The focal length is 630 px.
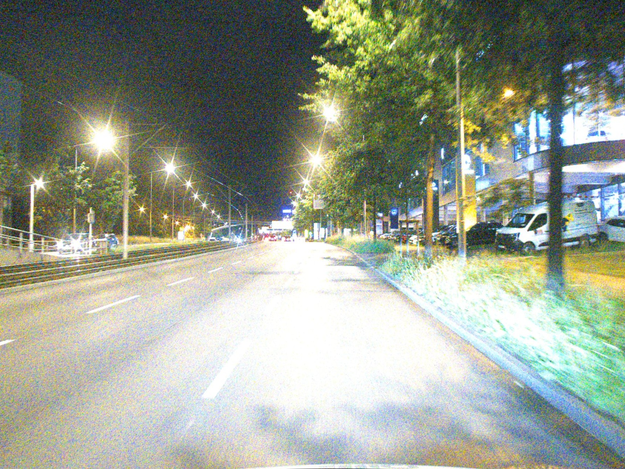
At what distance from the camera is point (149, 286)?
55.7 feet

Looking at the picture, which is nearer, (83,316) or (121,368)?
(121,368)

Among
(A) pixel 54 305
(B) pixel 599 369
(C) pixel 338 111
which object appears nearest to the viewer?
(B) pixel 599 369

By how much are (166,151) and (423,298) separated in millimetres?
25131

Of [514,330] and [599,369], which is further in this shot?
[514,330]

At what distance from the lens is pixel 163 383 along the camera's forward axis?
6334 millimetres

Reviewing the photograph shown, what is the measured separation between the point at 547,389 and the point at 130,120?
33425mm

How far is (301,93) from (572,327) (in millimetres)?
17251

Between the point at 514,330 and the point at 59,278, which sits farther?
the point at 59,278

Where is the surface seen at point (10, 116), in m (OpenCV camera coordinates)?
(-37.63, -13.99, 80.04)

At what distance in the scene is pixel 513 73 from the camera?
38.7 feet

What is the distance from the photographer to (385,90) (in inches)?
857

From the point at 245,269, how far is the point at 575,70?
51.8 feet

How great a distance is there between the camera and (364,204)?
184 ft

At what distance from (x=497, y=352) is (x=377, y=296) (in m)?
7.30

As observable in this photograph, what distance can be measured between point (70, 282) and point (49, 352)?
34.9ft

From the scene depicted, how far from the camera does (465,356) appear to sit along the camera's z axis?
25.3 feet

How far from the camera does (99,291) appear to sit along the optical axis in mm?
15406

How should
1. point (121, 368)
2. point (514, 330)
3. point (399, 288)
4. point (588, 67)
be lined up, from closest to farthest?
point (121, 368), point (514, 330), point (588, 67), point (399, 288)

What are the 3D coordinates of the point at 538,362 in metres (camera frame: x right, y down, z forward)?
(2.41, 1.30, 6.63)

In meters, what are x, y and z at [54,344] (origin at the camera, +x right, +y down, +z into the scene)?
(-3.38, 1.38, 8.41)

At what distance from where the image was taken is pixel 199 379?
21.4 ft

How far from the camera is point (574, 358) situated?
6.23m
